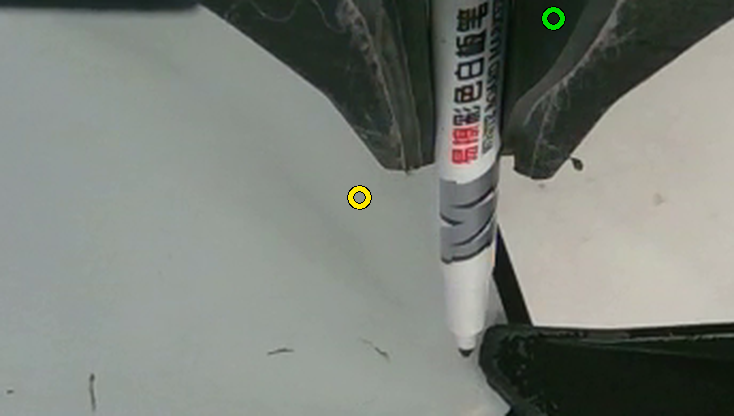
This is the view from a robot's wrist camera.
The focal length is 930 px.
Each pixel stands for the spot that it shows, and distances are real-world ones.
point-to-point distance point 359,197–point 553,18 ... 14.5 cm.
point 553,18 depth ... 8.4 cm.
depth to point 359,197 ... 22.7 cm.
